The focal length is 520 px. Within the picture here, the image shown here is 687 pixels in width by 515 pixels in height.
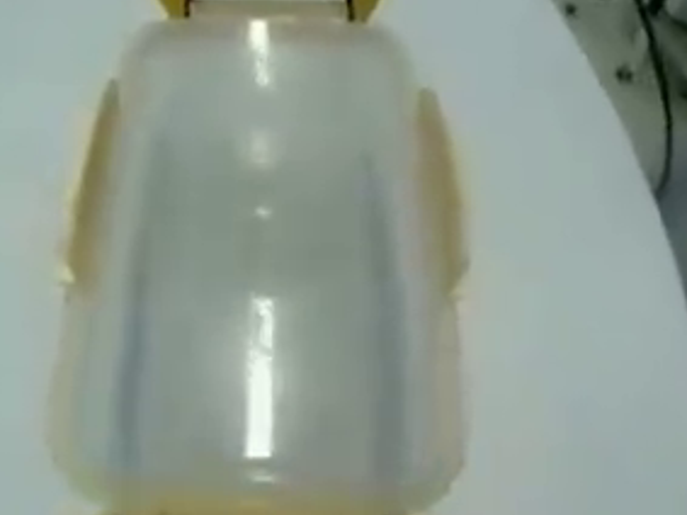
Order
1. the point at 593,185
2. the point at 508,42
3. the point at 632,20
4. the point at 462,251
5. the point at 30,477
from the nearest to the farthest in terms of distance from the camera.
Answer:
the point at 30,477 < the point at 462,251 < the point at 593,185 < the point at 508,42 < the point at 632,20

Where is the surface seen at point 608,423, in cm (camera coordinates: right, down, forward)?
(12.7, 7.4, 20.9)

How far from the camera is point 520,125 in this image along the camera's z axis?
0.278 metres

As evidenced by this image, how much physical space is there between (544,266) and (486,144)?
2.84 inches

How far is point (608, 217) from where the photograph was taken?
260mm

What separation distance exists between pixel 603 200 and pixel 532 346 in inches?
4.12

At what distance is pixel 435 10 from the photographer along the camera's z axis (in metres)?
0.315

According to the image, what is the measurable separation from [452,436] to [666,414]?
0.125 metres

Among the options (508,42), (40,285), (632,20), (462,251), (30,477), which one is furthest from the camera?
(632,20)

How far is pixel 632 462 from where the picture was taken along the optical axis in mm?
203

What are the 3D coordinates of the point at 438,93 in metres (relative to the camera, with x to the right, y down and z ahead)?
(0.055, -0.091, 0.277)

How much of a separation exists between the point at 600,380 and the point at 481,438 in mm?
70

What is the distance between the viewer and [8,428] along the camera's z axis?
0.547 ft

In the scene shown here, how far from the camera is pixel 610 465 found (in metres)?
0.201

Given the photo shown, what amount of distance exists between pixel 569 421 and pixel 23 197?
275 mm

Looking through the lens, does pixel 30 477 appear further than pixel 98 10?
No

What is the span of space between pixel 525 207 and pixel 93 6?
0.946ft

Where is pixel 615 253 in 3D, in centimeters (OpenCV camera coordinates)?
(14.8, -0.3, 25.0)

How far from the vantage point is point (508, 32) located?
0.317 meters

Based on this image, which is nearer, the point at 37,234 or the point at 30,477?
the point at 30,477

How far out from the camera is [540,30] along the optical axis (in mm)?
327

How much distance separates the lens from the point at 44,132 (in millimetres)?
231

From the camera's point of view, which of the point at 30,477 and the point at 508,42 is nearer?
the point at 30,477
